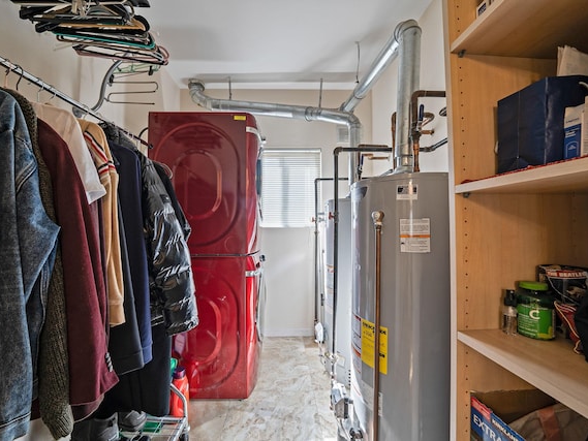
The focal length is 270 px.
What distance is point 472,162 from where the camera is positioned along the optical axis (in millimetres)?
817

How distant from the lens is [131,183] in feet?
3.36

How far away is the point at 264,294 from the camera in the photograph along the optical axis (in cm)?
279

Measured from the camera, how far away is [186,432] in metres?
1.50

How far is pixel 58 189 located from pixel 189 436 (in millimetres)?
1753

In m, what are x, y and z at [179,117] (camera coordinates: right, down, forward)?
(-0.80, -0.71, 1.86)

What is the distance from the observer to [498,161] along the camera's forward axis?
2.62ft

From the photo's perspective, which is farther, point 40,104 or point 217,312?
point 217,312

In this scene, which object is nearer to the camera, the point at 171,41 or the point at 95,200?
the point at 95,200

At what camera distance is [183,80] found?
9.22 ft

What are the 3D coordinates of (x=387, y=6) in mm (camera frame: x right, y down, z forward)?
(618, -1433, 1843)

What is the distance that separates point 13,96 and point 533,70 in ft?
4.76

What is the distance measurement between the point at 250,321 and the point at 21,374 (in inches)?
58.8

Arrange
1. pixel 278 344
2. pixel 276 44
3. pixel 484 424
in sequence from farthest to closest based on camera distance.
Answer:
pixel 278 344
pixel 276 44
pixel 484 424

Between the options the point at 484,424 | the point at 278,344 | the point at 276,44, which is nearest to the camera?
the point at 484,424

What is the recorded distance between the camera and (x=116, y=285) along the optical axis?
32.9 inches

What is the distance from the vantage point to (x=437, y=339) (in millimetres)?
996

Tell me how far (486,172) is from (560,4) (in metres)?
0.40

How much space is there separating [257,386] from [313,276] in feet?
4.21

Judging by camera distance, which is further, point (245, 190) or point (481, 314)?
point (245, 190)

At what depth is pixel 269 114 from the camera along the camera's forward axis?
2661mm

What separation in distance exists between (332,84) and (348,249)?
1.88 meters

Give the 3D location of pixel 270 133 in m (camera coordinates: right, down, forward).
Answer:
(-0.28, -1.00, 3.12)
